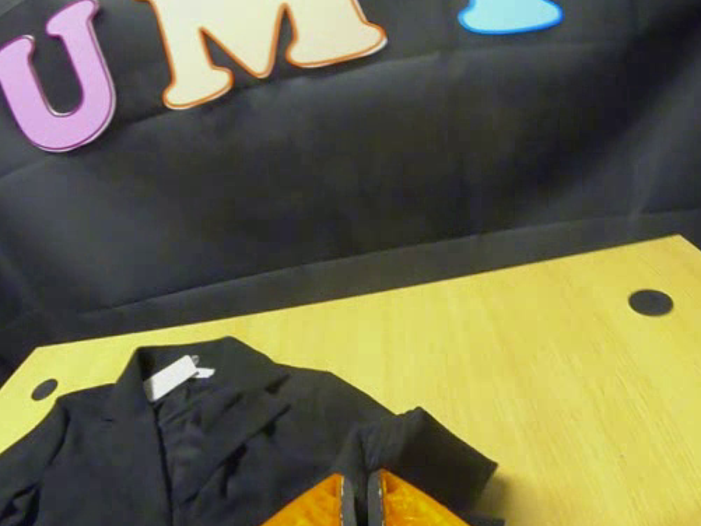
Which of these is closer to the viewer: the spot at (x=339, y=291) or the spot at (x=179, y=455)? The spot at (x=179, y=455).
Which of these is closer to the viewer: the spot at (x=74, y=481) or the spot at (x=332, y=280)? The spot at (x=74, y=481).
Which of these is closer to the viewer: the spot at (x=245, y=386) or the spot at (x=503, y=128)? The spot at (x=245, y=386).
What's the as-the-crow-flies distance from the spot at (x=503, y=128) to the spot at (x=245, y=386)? Around 0.575 m.
